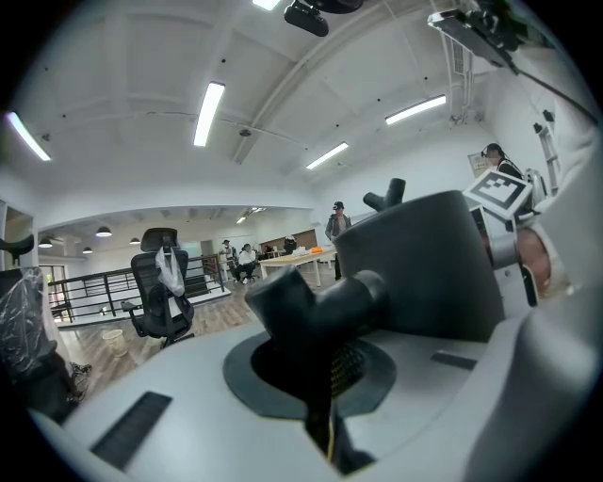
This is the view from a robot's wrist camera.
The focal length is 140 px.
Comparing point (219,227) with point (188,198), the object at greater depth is point (219,227).
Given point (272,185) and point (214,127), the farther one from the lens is point (272,185).
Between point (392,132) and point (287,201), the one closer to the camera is point (392,132).
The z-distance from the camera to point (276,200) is 405 centimeters.
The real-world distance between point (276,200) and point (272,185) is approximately 45 centimeters.
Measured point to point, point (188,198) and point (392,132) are 495 centimeters apart.
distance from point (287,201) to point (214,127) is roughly 277 centimeters
